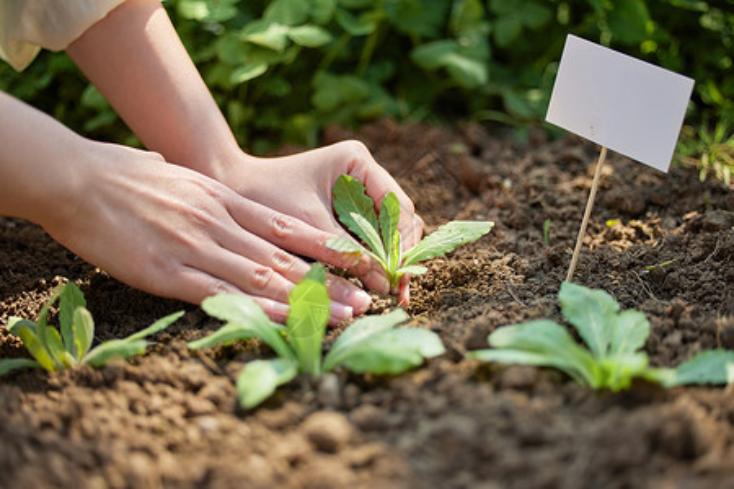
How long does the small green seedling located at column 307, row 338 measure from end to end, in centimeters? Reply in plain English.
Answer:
Along its longest axis, the small green seedling located at column 307, row 338 measures 12.7 centimeters.
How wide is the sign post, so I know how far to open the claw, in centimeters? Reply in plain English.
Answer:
Edge to edge, the sign post spans 8.2 centimeters.
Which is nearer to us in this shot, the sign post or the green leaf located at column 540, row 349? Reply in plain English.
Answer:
Checking the sign post against the green leaf located at column 540, row 349, the one with less depth is the green leaf.
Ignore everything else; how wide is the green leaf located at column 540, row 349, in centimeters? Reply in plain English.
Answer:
The span of the green leaf located at column 540, row 349 from edge to edge is 2.3 centimeters.
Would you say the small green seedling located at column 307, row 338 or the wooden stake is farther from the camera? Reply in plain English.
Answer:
Comparing how far the small green seedling located at column 307, row 338 and the wooden stake are from the camera, the farther is the wooden stake.
